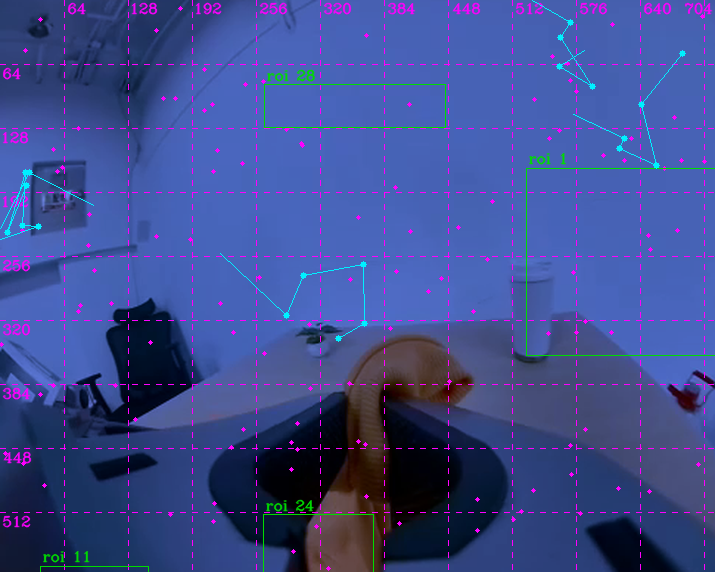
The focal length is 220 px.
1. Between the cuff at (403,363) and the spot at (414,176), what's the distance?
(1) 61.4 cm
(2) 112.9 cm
(1) 61.4 cm
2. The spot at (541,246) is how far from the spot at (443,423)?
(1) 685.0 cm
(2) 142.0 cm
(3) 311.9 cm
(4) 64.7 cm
(4) 64.7 cm
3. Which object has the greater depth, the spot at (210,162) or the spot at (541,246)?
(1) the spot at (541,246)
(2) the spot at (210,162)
(2) the spot at (210,162)
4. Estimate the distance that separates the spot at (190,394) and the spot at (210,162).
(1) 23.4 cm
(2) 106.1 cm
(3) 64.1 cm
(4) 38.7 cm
(2) 106.1 cm
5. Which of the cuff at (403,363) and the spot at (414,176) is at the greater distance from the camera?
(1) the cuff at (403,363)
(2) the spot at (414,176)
(2) the spot at (414,176)
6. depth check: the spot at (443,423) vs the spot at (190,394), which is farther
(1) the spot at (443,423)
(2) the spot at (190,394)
(2) the spot at (190,394)
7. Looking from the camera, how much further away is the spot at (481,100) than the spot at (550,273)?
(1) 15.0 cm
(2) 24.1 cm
(1) 15.0 cm
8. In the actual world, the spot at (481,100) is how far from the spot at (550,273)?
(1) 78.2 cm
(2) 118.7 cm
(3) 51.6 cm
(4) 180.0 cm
(3) 51.6 cm
